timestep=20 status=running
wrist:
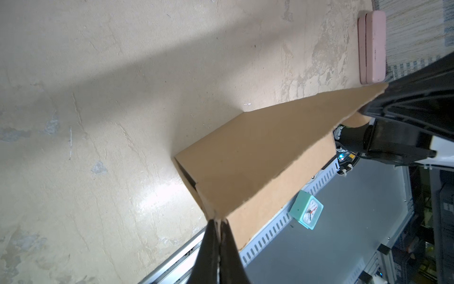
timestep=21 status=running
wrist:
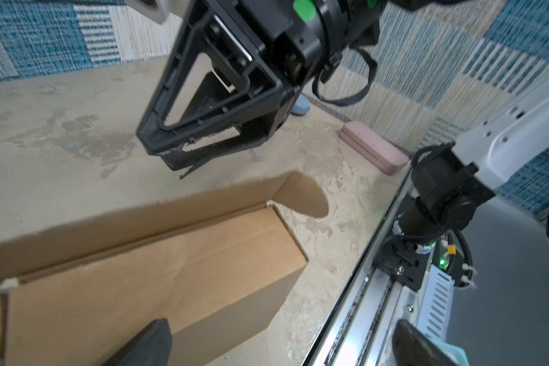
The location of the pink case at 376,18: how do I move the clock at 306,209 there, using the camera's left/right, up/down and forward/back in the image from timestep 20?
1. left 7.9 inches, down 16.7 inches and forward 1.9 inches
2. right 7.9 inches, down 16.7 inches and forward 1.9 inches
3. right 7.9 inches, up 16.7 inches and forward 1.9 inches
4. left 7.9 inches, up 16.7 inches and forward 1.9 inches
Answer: 3
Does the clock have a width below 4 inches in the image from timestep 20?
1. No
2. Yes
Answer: 2
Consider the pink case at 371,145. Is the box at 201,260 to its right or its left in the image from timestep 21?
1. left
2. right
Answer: 1
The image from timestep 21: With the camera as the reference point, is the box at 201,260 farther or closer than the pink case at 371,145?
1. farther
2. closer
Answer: 2
